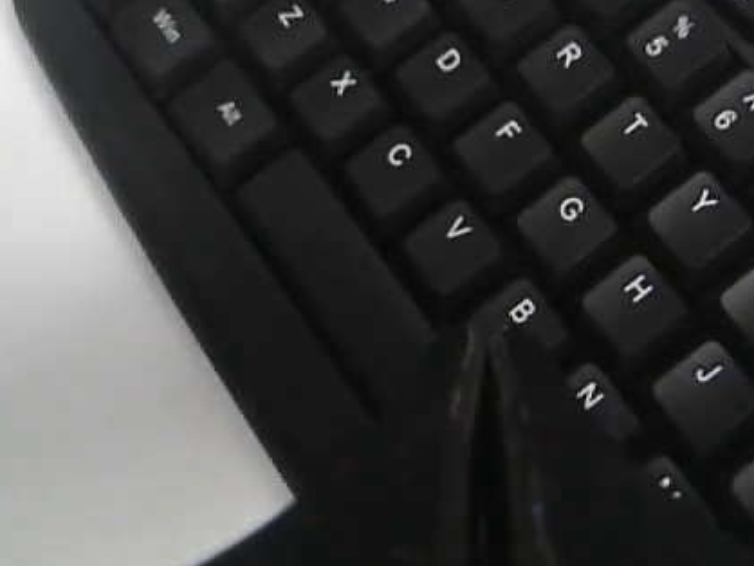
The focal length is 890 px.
Input: Find the depth of the keyboard at (408,65). Give it in mm. Answer in JSON.
Output: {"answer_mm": 174}
Input: what in-plane offset gets the end effector aligned with the keyboard at (408,65) in the wrist cam view
Give it in mm. Answer in JSON. Use signs: + is right and up.
Output: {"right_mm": -13, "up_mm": 36}
